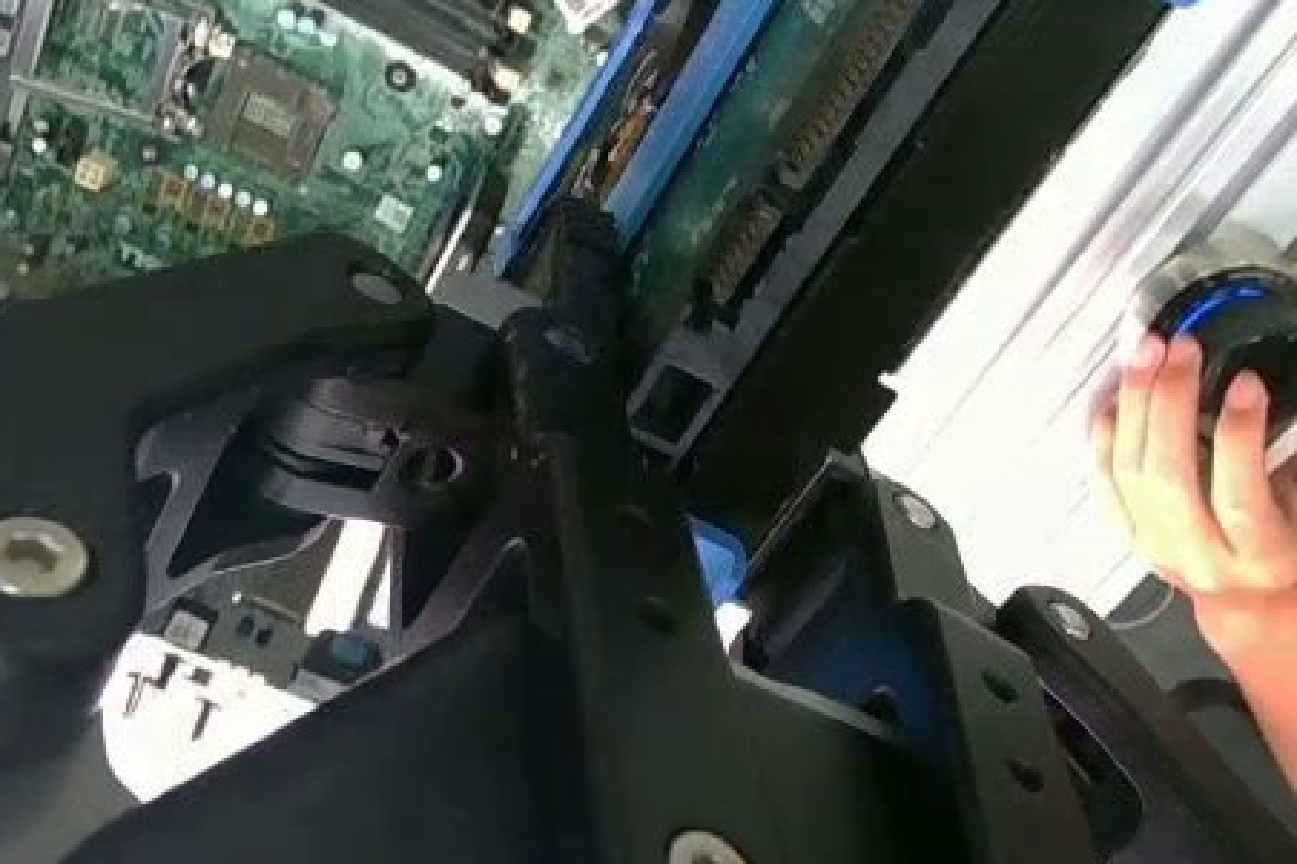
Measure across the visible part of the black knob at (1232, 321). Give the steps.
True size ≈ 7.8 cm
Edge pixels: (1192, 247), (1287, 420)
Apparent size = sqrt((1287 - 1192)^2 + (420 - 247)^2) = 197 px
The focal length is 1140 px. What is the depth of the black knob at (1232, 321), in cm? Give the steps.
Distance = focal length * true size / apparent size = 1140 * 7.8 / 197 = 45.1 cm
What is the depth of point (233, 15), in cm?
41.6
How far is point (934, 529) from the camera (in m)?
0.125
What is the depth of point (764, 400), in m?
0.126
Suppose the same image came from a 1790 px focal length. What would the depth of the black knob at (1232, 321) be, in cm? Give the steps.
Distance = focal length * true size / apparent size = 1790 * 7.8 / 197 = 70.9 cm
